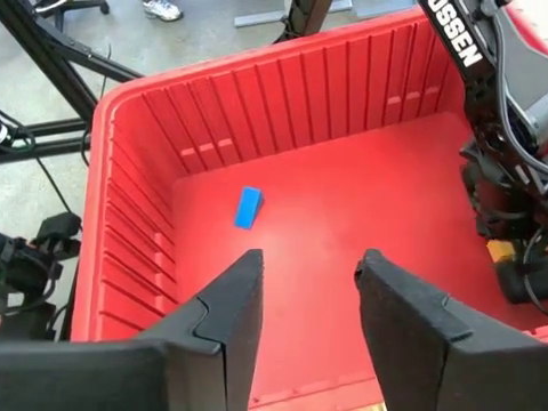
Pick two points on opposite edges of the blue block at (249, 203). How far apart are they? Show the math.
Actual size ≈ 6.1 cm
Opposite edges: (244, 227), (253, 188)
Apparent size = √((253 − 244)² + (227 − 188)²) = 40 px
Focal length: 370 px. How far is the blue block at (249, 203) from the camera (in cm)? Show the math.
Distance from the camera = focal length × actual size ÷ apparent size = 370 × 6.1 ÷ 40 = 56.4 cm
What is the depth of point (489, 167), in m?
0.36
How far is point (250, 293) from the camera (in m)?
0.08
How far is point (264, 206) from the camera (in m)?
0.58
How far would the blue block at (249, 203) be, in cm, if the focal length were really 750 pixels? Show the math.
Distance from the camera = focal length × actual size ÷ apparent size = 750 × 6.1 ÷ 40 = 114.4 cm
